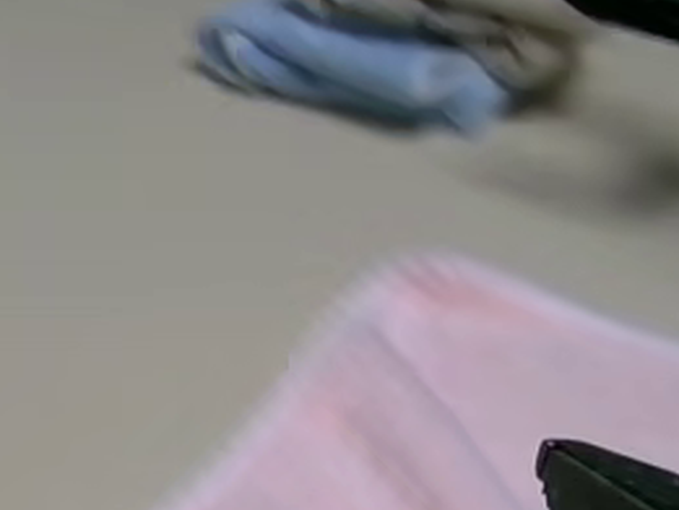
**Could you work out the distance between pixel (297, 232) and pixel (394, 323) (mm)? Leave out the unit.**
79

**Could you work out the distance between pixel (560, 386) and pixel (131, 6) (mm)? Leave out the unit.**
438

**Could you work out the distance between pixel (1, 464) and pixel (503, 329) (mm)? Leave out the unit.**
183

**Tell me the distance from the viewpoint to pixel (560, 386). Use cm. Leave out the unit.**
35.3

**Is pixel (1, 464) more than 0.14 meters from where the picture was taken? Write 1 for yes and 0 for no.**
1

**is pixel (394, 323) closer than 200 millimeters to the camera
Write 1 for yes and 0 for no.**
0

